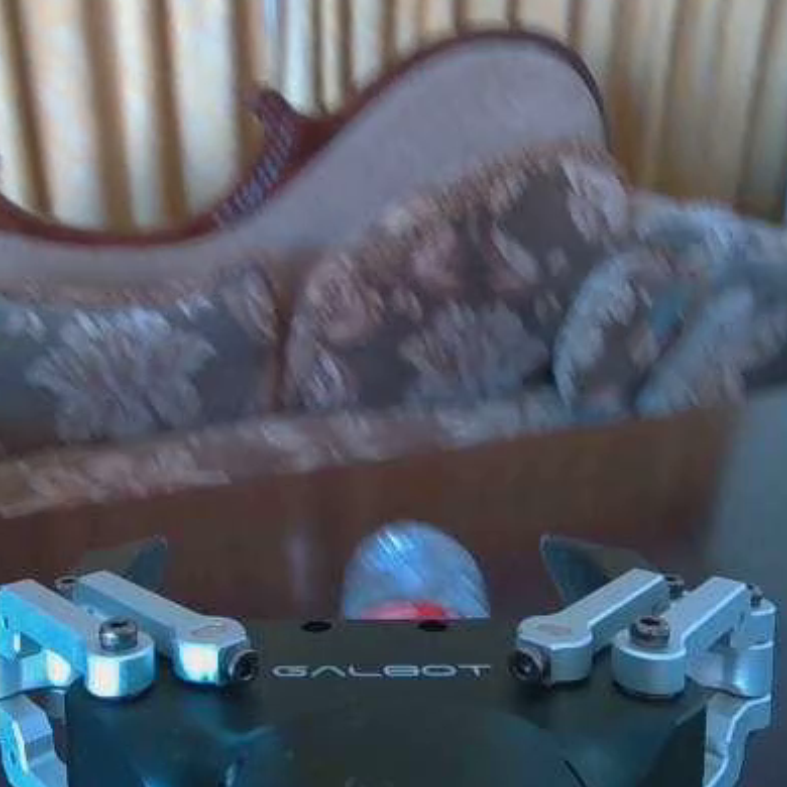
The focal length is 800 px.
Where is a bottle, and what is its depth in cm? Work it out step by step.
Position in the image: (408, 570)
Edges: (346, 571), (479, 571)
Size in pixels = 479 - 346 = 133 px
Physical size: about 6.6 cm
Distance = focal length * physical size / size in pixels = 800 * 6.6 / 133 = 39.7 cm
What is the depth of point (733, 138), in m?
2.564
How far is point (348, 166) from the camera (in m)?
1.663
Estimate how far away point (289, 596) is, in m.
0.417
